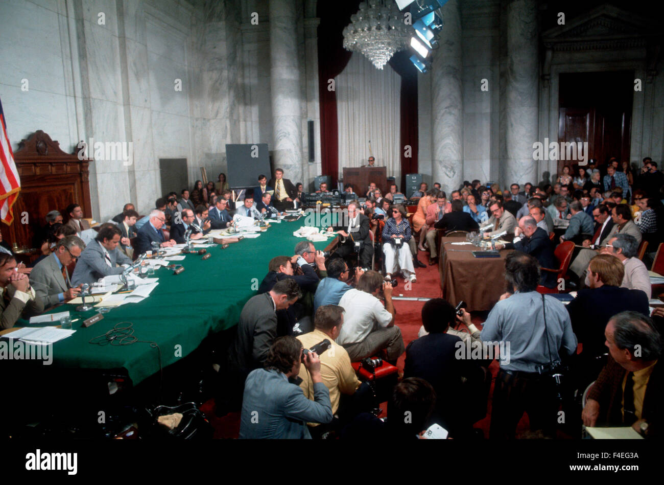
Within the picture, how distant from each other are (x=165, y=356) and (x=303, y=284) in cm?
203

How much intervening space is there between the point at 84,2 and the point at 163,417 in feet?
26.2

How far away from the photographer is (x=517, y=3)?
1166 cm

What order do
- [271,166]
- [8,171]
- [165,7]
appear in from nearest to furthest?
[8,171], [165,7], [271,166]

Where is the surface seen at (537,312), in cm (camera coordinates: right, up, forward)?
(131, -45, 307)

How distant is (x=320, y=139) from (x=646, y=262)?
9.77 metres

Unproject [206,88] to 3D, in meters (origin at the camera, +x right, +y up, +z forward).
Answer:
(-3.39, 4.16, 13.00)

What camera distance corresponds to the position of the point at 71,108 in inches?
316

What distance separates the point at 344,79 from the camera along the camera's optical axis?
14297 mm

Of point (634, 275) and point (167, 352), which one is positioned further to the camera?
point (634, 275)

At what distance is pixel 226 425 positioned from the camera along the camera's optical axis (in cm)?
380

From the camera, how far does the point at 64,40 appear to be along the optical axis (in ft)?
25.9

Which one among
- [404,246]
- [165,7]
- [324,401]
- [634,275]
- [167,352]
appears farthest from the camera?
[165,7]

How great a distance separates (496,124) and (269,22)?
274 inches

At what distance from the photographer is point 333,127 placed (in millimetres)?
14352

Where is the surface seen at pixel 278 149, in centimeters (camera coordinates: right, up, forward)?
(-145, 252, 1310)

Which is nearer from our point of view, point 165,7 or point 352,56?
point 165,7

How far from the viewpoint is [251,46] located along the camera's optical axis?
14141 millimetres

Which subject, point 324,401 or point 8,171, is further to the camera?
point 8,171

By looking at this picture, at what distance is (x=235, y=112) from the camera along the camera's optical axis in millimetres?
13586

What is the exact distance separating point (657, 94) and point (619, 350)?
492 inches

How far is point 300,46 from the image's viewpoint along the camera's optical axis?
13.9 meters

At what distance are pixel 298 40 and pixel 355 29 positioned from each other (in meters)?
5.12
